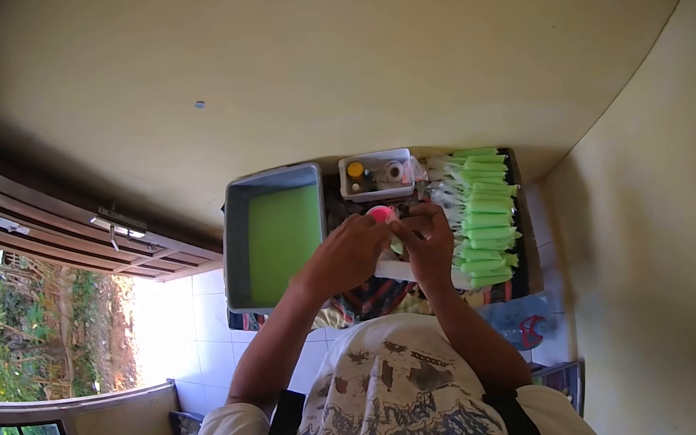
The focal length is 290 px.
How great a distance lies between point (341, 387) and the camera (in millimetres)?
321

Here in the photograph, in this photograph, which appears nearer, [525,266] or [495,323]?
[525,266]

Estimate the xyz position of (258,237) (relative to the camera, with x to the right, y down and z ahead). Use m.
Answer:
(-0.285, 0.062, 0.896)

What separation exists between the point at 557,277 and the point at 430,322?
900mm

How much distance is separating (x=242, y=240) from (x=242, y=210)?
0.092 meters

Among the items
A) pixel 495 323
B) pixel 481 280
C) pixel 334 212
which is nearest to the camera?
pixel 481 280

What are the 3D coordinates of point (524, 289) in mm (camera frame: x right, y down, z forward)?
(498, 202, 705)

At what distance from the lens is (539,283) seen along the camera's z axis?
698 mm

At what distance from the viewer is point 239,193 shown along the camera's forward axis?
0.851 meters

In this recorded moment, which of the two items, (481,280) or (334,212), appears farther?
(334,212)

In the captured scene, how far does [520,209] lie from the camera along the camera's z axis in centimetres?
76.1

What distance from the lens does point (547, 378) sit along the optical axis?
872mm

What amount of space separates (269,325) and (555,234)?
115.5 centimetres

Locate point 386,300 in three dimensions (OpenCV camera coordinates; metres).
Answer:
(0.105, 0.228, 0.779)

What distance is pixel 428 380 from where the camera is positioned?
13.54 inches

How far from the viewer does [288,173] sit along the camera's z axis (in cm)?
82.5

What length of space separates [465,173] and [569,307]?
775 millimetres

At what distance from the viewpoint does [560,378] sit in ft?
2.798

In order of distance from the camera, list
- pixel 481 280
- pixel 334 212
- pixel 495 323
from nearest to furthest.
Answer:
1. pixel 481 280
2. pixel 334 212
3. pixel 495 323

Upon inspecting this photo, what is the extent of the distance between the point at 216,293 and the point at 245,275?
91.5cm

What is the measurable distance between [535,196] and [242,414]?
1323 mm

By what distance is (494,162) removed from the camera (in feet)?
2.532
